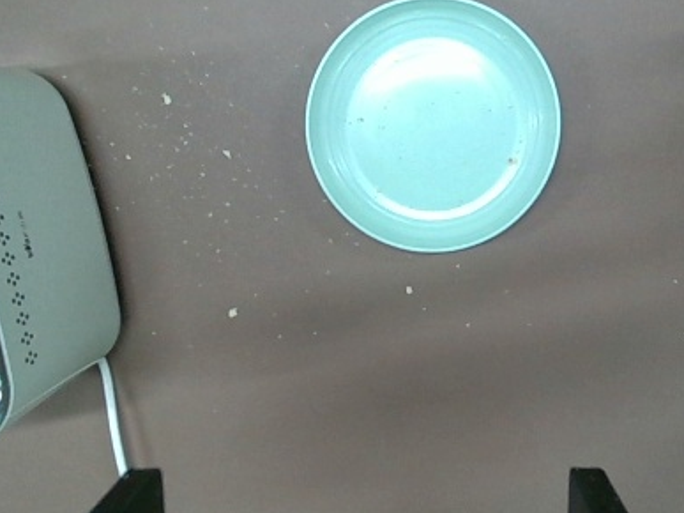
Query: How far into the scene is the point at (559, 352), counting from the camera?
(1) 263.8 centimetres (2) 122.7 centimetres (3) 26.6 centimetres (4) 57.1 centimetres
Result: (4)
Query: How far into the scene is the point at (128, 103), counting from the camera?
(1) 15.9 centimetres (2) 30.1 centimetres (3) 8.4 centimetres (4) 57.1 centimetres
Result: (4)
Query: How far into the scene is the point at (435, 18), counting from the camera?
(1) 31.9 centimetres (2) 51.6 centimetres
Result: (2)
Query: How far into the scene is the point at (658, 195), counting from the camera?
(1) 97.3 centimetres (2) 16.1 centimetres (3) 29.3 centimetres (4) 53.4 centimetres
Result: (4)
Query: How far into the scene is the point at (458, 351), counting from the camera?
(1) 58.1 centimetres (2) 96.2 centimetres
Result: (1)
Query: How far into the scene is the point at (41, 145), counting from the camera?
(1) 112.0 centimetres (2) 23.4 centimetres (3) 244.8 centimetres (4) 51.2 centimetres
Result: (4)
